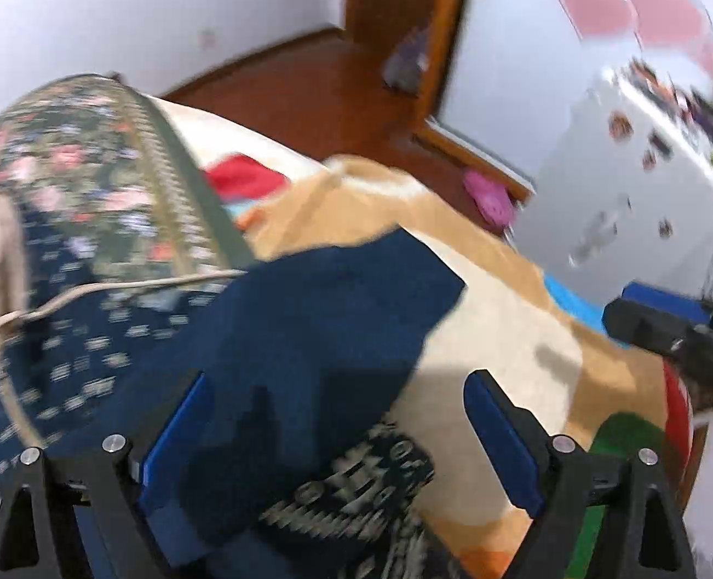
Query: Hey, which is nearer the camera, point (384, 74) or the dark navy garment located at (316, 324)?
Result: dark navy garment located at (316, 324)
Query: does the camera sit more than 44 centimeters from the beige blanket located at (502, 335)
Result: Nope.
Query: From the camera's point of view, which is nearer: the point located at (80, 346) or the point located at (64, 177)?
Result: point located at (80, 346)
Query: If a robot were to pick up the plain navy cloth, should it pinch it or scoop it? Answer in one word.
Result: Pinch
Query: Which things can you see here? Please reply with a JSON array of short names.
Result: ["navy cloth", "black and white patterned fabric", "navy fabric with white marks", "floral fabric", "beige and tan blanket", "light-coloured cord", "red item", "pink item on the floor", "white object with small decorations", "reddish-brown floor", "wooden door frame", "black and blue gripper"]
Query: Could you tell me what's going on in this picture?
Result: A black and blue gripper is held over navy and patterned fabrics lying on a colourful beige and tan blanket, with a reddish-brown floor and a wooden door frame in the background.
Query: Range to point (398, 311)? [cm] No need to be exact.
Result: 21
